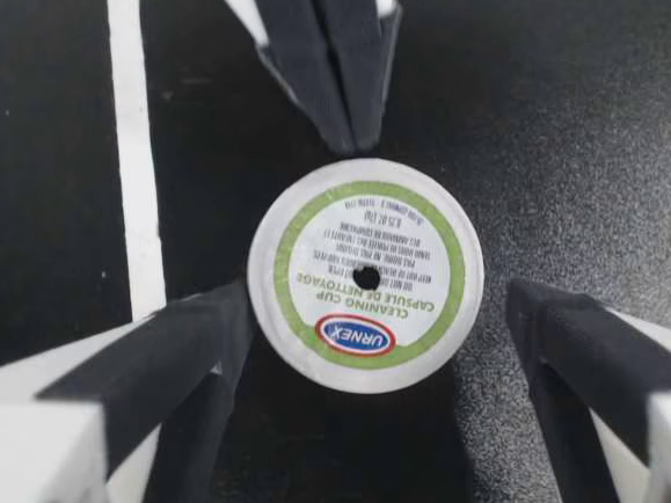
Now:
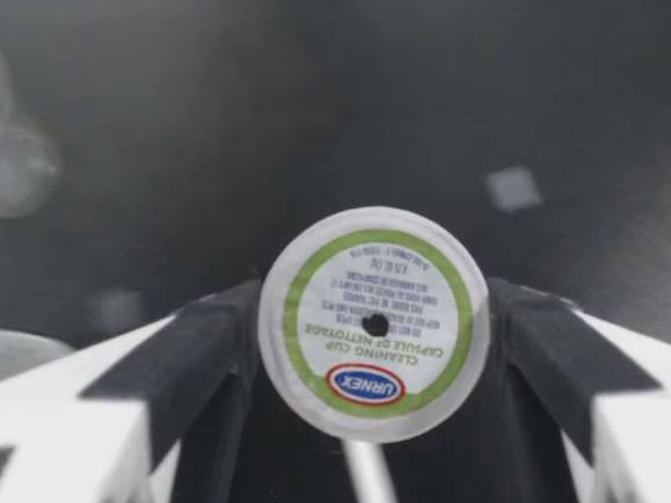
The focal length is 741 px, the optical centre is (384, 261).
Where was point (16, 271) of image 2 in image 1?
out of view
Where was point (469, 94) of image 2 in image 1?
out of view
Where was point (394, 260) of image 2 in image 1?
moved
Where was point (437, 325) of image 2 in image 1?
moved
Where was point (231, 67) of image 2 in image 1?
out of view
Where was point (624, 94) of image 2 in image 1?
out of view
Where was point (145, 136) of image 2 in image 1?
out of view
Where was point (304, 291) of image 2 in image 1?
moved
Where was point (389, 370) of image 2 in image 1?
moved
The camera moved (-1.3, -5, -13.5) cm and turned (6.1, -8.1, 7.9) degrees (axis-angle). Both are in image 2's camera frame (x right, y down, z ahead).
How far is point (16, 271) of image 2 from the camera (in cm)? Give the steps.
In image 1: out of view, so can't triangulate
Estimated depth: about 37.8 cm
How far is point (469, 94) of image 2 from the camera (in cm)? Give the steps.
In image 1: out of view, so can't triangulate
Estimated depth: about 36.1 cm
